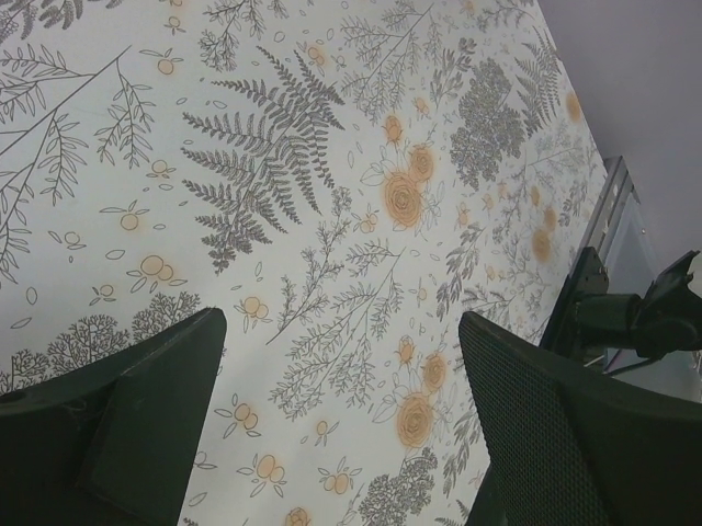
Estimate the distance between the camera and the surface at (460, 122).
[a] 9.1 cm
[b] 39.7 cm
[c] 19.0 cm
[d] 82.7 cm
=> [b]
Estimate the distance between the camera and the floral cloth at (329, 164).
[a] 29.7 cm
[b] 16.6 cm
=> [a]
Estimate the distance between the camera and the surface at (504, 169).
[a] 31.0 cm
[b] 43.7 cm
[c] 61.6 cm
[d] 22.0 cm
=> [b]
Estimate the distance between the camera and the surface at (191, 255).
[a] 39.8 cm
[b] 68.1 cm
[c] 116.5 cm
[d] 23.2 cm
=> [d]
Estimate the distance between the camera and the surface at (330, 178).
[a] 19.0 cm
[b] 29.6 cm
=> [b]
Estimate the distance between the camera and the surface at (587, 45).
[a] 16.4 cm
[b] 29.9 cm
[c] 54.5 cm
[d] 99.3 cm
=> [c]
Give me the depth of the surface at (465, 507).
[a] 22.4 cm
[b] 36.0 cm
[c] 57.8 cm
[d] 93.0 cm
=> [b]
